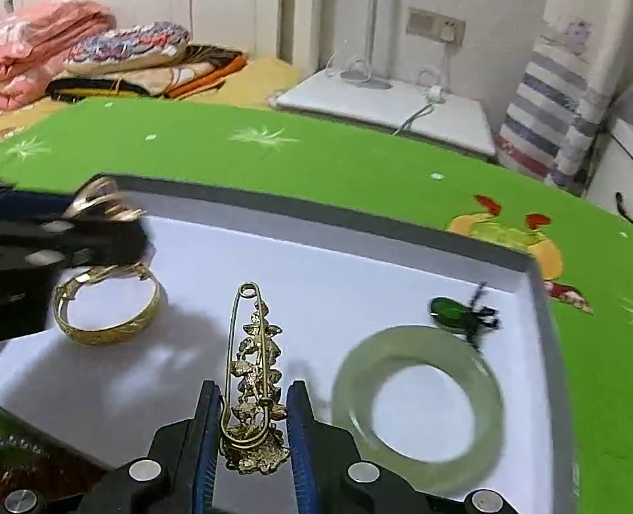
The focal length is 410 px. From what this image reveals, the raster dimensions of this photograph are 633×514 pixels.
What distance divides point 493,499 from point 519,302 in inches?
7.15

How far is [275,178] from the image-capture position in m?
0.320

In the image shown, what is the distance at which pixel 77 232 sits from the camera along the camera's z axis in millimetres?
122

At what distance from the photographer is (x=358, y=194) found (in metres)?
0.312

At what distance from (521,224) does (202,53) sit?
108.9 cm

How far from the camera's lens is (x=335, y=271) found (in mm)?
236

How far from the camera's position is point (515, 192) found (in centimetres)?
35.5

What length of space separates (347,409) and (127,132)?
363mm

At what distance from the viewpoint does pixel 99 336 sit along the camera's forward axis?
0.175 metres

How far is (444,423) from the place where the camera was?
0.552 ft

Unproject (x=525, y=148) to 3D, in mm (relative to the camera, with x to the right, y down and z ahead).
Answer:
(506, -264, 856)

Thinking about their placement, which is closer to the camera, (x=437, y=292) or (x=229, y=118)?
(x=437, y=292)

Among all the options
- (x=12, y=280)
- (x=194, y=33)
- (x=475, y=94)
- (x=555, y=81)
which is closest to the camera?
(x=12, y=280)

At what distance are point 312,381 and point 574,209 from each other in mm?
337

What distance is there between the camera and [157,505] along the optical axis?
0.209 ft

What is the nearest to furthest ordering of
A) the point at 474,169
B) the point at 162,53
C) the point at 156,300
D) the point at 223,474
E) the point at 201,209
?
the point at 223,474 < the point at 156,300 < the point at 201,209 < the point at 474,169 < the point at 162,53

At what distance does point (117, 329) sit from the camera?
0.178 m

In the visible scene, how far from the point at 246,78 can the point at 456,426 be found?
1.099 metres

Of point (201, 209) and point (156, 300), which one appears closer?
point (156, 300)

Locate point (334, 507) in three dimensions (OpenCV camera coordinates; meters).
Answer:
(0.005, 0.050, 0.070)

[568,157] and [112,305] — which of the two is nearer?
[112,305]

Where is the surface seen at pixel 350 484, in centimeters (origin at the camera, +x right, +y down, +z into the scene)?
(0.9, 4.6, 7.4)

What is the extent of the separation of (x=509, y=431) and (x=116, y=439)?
0.181m
